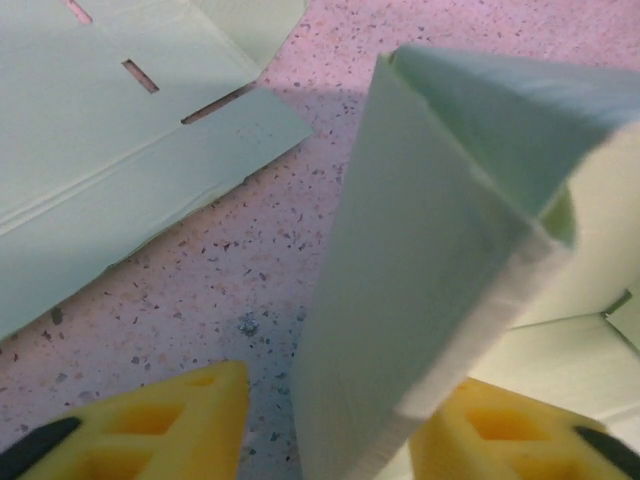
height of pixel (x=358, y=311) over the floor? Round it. approx. 8 centimeters
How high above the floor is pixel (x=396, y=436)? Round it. approx. 8 centimeters
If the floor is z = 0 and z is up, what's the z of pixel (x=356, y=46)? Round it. approx. 0 centimeters
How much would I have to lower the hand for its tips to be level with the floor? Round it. approx. 6 centimeters
